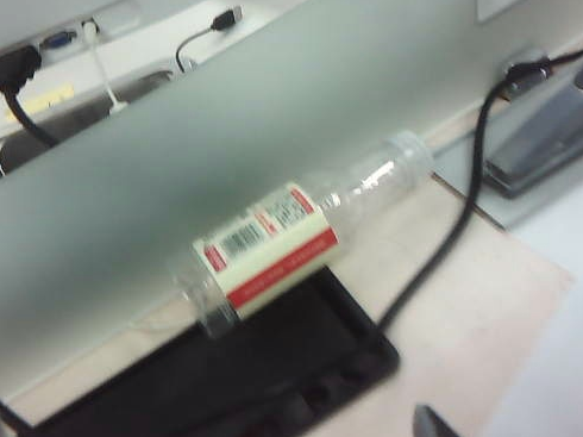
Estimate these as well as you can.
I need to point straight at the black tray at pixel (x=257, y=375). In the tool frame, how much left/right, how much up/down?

0.9 centimeters to the right, then 18.9 centimeters down

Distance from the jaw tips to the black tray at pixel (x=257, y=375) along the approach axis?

18.4 centimeters

